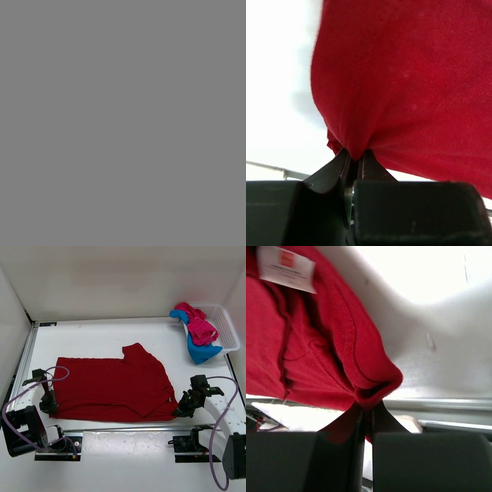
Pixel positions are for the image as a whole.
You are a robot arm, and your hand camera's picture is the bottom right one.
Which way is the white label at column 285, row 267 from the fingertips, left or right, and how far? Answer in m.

Left: 0.042 m.

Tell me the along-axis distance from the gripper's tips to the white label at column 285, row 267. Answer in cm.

2.5 cm.

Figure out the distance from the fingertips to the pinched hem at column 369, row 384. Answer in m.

0.031 m.

